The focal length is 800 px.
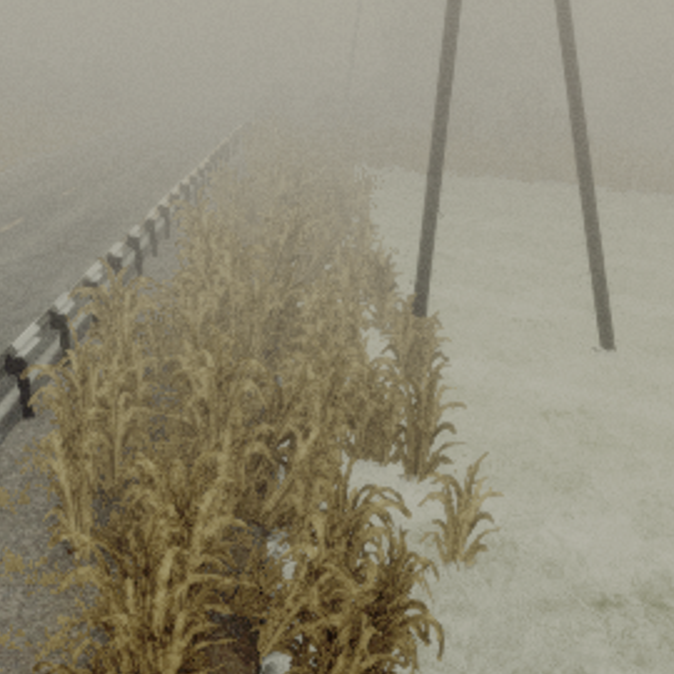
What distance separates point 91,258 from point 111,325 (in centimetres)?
840

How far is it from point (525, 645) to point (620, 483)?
433 centimetres

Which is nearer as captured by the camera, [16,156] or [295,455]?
[295,455]

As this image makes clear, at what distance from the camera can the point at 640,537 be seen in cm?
986

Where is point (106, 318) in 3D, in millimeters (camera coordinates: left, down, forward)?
(3243, -166, 11500)

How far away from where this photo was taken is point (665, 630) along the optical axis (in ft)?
26.5

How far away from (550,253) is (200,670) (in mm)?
23558

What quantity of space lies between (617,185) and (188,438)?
105 ft

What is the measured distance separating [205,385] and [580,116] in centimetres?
913

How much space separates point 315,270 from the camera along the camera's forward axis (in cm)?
1987

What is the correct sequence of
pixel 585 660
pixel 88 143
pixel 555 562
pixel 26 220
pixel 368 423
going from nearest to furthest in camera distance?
1. pixel 585 660
2. pixel 555 562
3. pixel 368 423
4. pixel 26 220
5. pixel 88 143

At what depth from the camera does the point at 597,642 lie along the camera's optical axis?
25.6ft

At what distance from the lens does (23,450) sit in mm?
10089

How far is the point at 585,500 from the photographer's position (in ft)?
35.2

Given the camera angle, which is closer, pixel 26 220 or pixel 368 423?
pixel 368 423

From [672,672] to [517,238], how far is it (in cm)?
2311

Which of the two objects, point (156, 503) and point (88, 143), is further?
point (88, 143)

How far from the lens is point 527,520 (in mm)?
10129

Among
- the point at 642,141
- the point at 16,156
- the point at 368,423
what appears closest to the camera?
the point at 368,423
